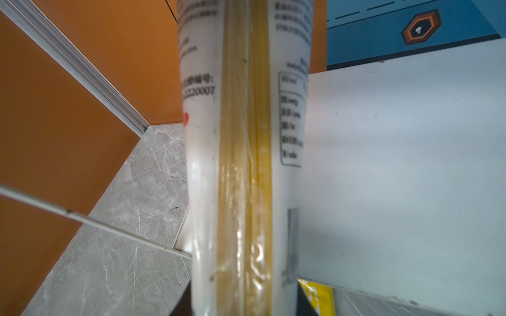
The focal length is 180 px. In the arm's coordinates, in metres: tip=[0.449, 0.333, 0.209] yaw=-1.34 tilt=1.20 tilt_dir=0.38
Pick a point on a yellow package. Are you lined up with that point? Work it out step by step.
Yellow package: pixel (319, 293)
Spot straight below the gripper: (262, 266)
Offset right in the picture: about 0.026 m
Offset up in the picture: about -0.002 m
Picture right, in the arm's axes = (cos(yaw), sin(yaw)) = (cos(-1.34), sin(-1.34)) = (0.229, -0.973)
Picture up, in the arm's axes = (-sin(yaw), cos(yaw)) = (0.973, 0.229)
Move = offset right * picture right + offset up * picture up = 0.026 * (0.229, -0.973) + (-0.002) * (0.973, 0.229) = (0.004, -0.026) m
New position = tip + move = (0.449, 0.333) + (0.004, -0.026) = (0.453, 0.307) m
Length of the move = sqrt(0.004^2 + (-0.026)^2) = 0.026 m
Lined up (within 0.02 m)? 0.026 >= 0.02, so no
